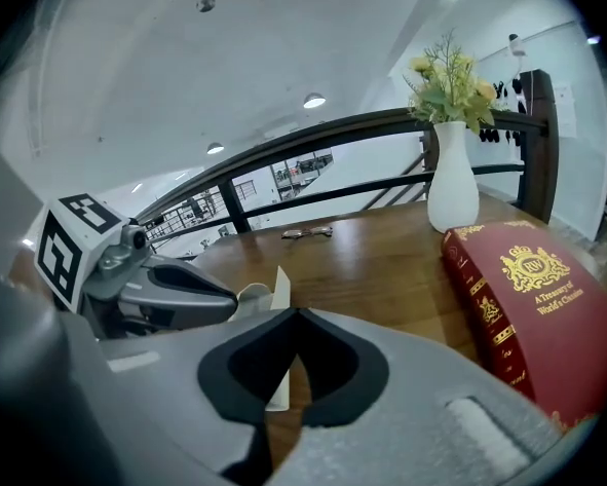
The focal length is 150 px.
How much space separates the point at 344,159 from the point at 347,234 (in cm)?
171.8

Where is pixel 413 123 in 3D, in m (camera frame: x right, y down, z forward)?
(0.349, -0.367, 0.349)

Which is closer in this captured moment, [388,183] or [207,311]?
[207,311]

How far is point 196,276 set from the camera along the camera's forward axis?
14.3 cm

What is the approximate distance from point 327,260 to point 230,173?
0.51 meters

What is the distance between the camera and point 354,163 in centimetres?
168.6

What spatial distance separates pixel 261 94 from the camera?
2993mm

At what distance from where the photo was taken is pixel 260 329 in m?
0.07

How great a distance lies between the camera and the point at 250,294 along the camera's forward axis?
0.771 ft

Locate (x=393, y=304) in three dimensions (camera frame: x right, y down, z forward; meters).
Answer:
(0.111, 0.077, 0.171)

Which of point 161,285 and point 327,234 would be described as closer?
point 161,285

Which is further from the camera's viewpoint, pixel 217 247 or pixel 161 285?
pixel 217 247

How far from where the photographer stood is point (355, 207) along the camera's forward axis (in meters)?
1.87

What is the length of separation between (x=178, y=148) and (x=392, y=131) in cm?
561.6

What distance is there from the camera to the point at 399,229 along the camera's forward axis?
30.9 cm

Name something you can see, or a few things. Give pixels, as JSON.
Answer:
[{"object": "case", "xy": [278, 291]}]

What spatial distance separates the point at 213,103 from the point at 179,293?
4746 mm

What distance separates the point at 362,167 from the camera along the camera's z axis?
1.68m
